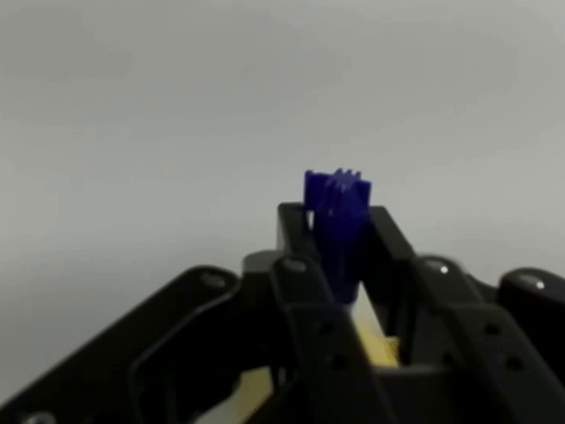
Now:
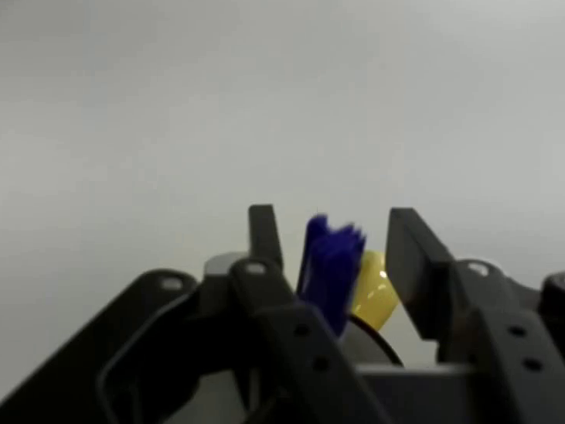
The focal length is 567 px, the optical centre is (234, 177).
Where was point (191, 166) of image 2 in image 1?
hidden
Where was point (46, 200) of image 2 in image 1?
[197, 187]
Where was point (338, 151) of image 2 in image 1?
[470, 212]
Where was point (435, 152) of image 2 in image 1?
[563, 238]
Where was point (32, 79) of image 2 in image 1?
[210, 74]
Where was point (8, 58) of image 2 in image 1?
[193, 49]
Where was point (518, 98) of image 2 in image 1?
out of view
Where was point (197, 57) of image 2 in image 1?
[365, 89]
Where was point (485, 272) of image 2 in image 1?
on the gripper
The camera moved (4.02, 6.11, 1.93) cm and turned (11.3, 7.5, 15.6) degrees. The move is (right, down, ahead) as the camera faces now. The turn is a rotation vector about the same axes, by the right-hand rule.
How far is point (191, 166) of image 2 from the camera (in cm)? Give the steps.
Match in image 1: hidden, so can't triangulate
Depth by eye ≈ 27.1 cm
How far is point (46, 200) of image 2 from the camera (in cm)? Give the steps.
Match in image 1: (197, 187)
Lens distortion: small
With the camera's turn undone = (197, 187) rotated by (-11.3, -7.5, -15.6) degrees = (140, 321)
Disparity in y = 321 − 200 = 121 px
Pixels from centre = 321 − 177 = 144 px
Depth = (focal length × move down − pixels from centre × move ahead) ÷ disparity = (567 × 6.11 − 144 × 1.93) ÷ 121 = (3464.37 − 277.92) ÷ 121 = 3186.45 ÷ 121 = 26.3 cm
